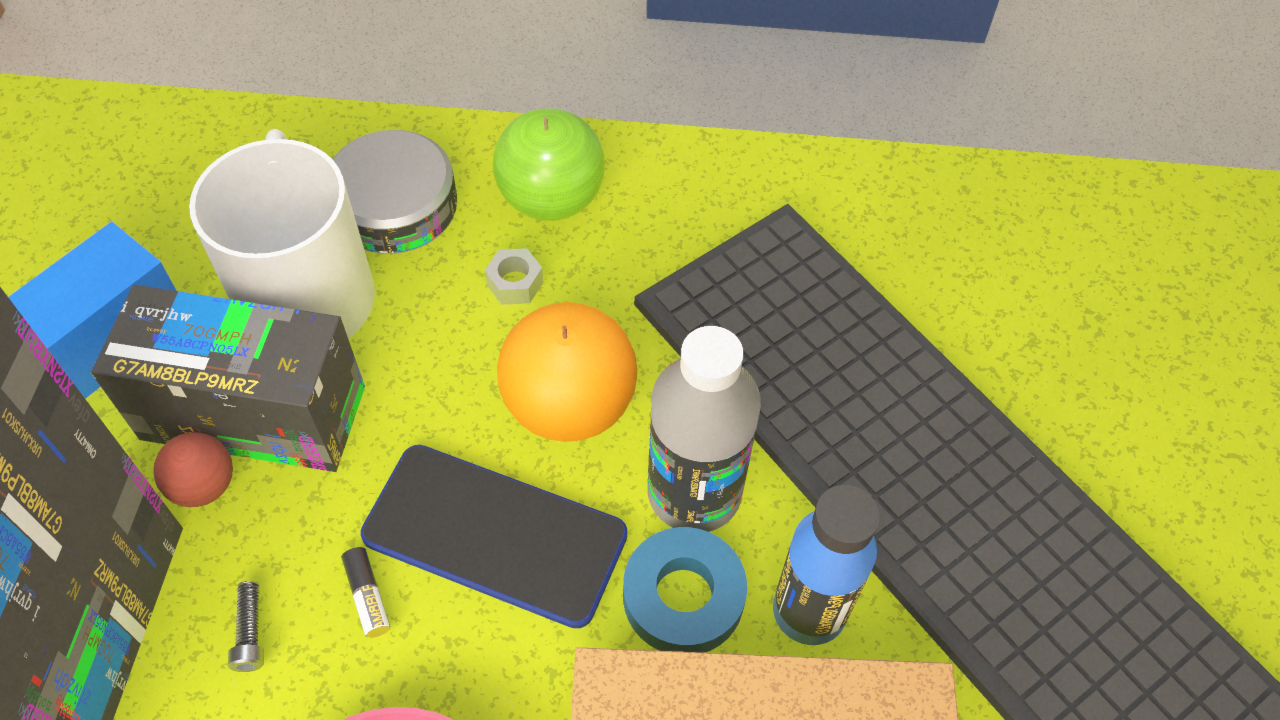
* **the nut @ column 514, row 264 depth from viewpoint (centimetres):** 79.0
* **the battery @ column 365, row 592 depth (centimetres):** 66.4
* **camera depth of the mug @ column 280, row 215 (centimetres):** 77.2
